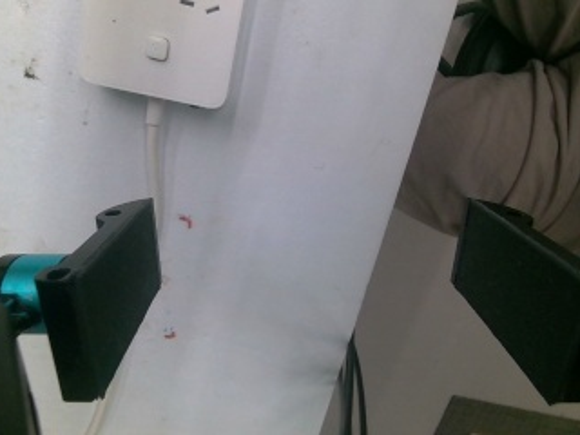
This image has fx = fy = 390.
Camera distance of point x=350, y=260, in cm?
Answer:
Somewhere near 30.4 centimetres.
please estimate depth for point x=392, y=151
I need it in cm.
Answer:
It's roughly 28.1 centimetres from the lens.
is point x=312, y=165 closer than 40 centimetres to the camera
(Y/N)
Answer:
Y
